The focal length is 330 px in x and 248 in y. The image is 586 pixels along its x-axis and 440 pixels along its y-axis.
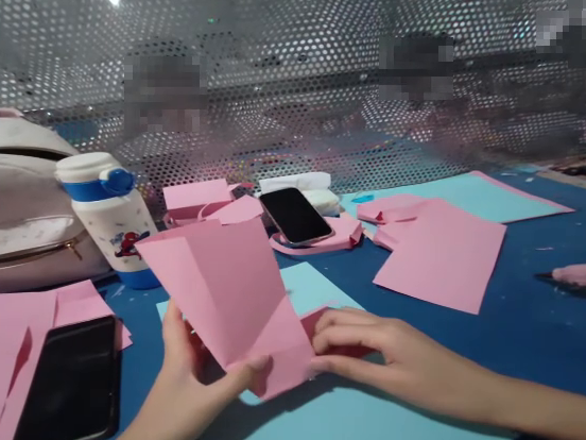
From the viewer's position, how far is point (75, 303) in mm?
364

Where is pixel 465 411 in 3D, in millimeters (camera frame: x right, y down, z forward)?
(107, 157, 202)

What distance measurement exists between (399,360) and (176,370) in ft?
0.520

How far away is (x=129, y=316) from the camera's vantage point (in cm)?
37.4

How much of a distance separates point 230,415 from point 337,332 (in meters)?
0.129

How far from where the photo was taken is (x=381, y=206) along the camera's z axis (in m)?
0.517

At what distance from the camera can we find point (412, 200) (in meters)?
0.532

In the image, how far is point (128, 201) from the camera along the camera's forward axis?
0.351 m

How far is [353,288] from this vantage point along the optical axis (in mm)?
396

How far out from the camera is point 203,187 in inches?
21.31

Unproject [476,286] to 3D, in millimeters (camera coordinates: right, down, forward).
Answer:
(207, 101, 393)

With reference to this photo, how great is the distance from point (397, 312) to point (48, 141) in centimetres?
46.6

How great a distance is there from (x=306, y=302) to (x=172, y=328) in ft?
0.540

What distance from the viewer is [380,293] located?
0.383 meters

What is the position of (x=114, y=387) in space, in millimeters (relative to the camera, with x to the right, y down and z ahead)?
(-163, 202, 265)

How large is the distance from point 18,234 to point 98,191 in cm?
13.5

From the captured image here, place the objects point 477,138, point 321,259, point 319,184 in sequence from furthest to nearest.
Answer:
point 477,138, point 319,184, point 321,259

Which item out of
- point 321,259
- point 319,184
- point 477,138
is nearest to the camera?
point 321,259

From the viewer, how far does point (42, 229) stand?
356mm

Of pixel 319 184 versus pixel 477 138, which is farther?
pixel 477 138

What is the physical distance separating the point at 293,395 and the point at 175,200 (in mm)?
404
